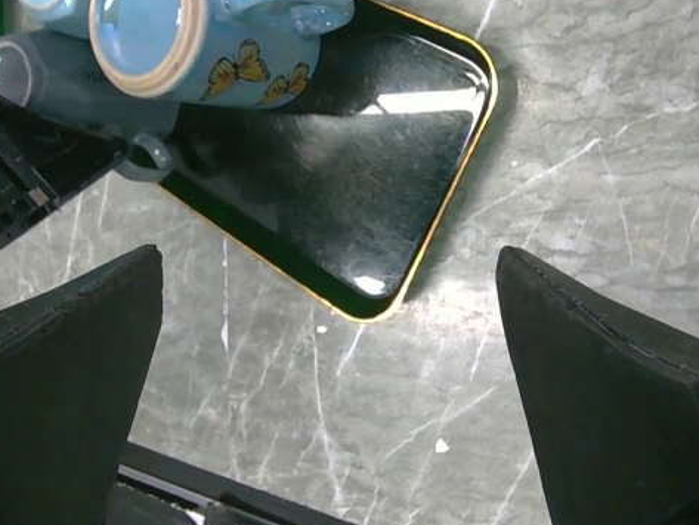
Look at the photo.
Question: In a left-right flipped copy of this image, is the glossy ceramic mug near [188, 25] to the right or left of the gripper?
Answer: right

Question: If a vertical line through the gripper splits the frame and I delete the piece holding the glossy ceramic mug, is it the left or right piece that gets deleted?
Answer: left

